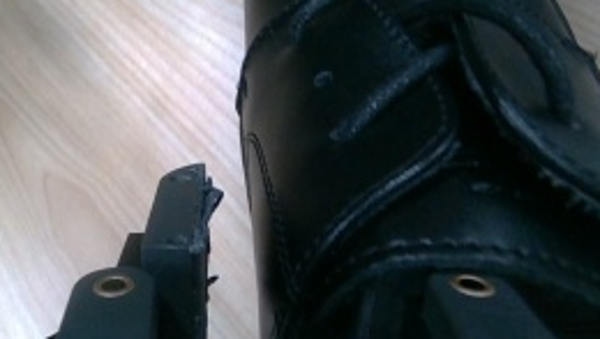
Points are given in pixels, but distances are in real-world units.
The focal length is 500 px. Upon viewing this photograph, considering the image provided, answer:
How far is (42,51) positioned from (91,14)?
0.03m

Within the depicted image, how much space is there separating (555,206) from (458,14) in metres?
0.04

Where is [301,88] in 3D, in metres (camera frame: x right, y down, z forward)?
(0.000, -0.017, 0.108)

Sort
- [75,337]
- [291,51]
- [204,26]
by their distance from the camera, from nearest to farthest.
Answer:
1. [75,337]
2. [291,51]
3. [204,26]

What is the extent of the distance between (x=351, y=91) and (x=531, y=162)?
3.2cm

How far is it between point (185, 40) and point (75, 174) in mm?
76

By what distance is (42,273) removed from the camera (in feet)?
0.63

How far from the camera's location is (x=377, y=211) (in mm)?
84

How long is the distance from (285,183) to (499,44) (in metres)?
0.05

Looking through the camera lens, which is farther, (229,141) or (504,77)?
(229,141)

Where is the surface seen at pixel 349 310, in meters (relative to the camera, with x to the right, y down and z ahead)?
(0.008, 0.023, 0.082)

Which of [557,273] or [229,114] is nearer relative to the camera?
[557,273]

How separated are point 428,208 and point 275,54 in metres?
0.06

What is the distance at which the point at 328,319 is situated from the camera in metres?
0.08

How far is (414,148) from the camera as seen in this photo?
0.09 meters

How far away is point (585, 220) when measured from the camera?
87mm

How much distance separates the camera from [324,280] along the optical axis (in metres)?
0.08

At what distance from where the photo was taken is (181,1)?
226 mm

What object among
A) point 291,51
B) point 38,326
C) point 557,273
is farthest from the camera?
point 38,326

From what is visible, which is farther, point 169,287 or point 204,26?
point 204,26

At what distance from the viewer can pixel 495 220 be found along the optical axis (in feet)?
0.27

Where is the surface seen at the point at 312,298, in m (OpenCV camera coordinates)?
(0.002, 0.021, 0.083)

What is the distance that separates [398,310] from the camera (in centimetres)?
8.0
